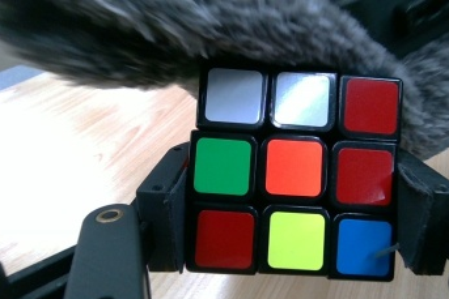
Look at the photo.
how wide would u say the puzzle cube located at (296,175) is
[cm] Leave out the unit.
6.3
